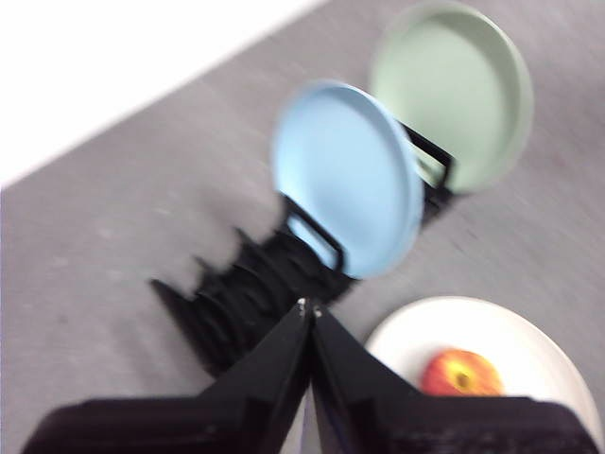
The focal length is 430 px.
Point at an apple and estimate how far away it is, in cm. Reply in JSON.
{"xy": [461, 373], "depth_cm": 36.4}
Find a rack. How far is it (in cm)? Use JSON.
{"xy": [246, 293], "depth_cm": 48.6}
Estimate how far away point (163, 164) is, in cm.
65.1
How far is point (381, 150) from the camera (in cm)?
41.9
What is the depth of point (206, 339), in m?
0.445
